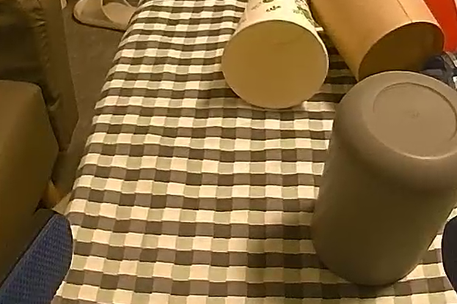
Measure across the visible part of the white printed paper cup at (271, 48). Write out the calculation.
Physical size ≈ 7.0 cm
Endpoints: (222, 69), (318, 30)
Apparent size = √((318 − 222)² + (69 − 30)²) = 104 px
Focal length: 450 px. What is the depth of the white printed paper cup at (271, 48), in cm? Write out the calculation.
Distance from the camera = focal length × physical size ÷ apparent size = 450 × 7.0 ÷ 104 = 30.3 cm
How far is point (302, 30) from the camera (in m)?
0.289
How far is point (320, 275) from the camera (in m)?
0.231
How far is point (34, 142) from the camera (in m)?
0.657
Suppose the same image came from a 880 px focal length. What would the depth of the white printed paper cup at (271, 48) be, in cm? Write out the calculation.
Distance from the camera = focal length × physical size ÷ apparent size = 880 × 7.0 ÷ 104 = 59.2 cm
